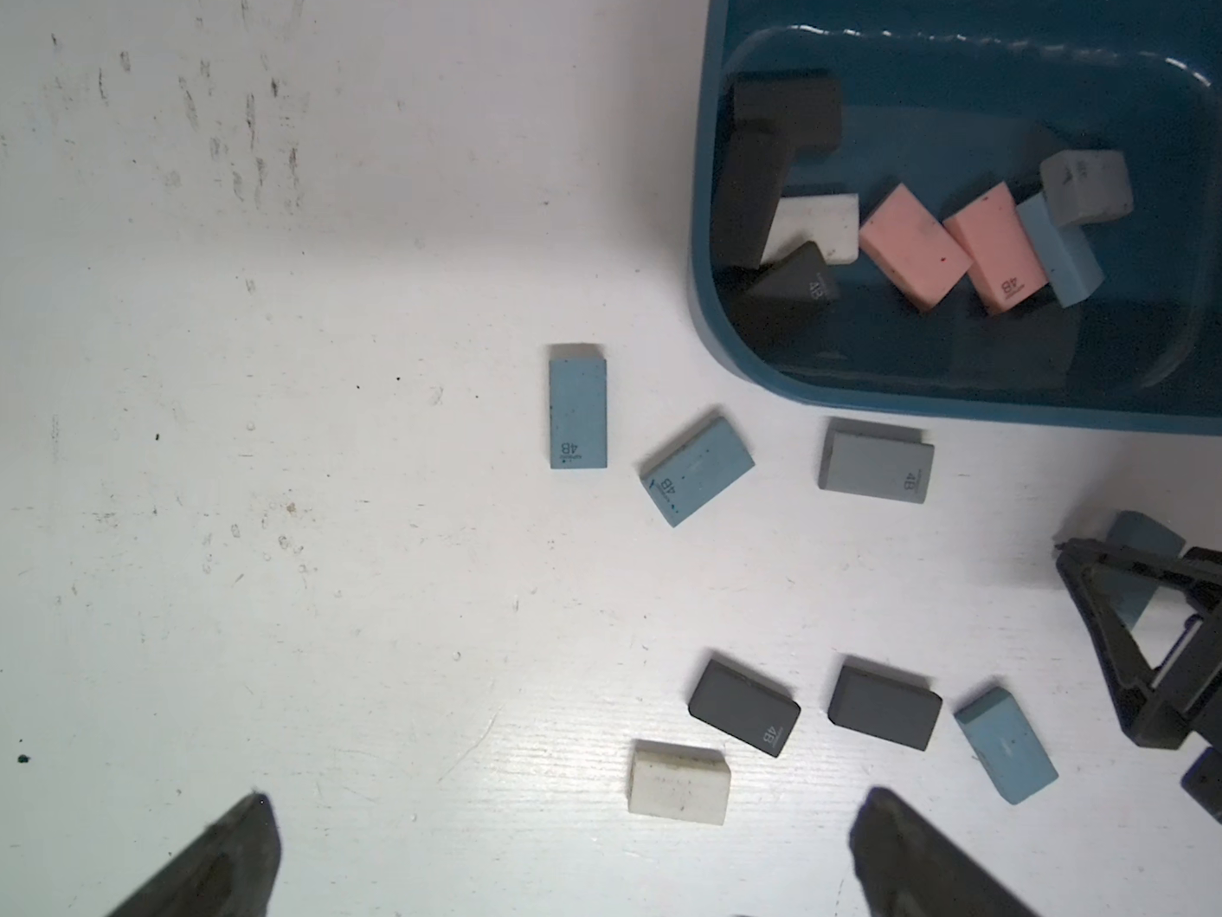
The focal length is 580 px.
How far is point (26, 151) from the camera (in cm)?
25.0
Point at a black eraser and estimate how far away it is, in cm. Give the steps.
Pixel: (748, 710)
Edges: (697, 684), (790, 731)
Apparent span = sqrt((790 - 697)^2 + (731 - 684)^2) = 104 px
Actual span ≈ 4.6 cm
Depth = focal length * actual span / apparent span = 580 * 4.6 / 104 = 25.7 cm
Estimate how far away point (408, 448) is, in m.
0.261
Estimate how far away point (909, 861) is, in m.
0.081
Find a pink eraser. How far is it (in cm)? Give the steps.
Pixel: (910, 245)
Edges: (874, 210), (951, 287)
Apparent span = sqrt((951 - 874)^2 + (287 - 210)^2) = 109 px
Actual span ≈ 4.4 cm
Depth = focal length * actual span / apparent span = 580 * 4.4 / 109 = 23.4 cm
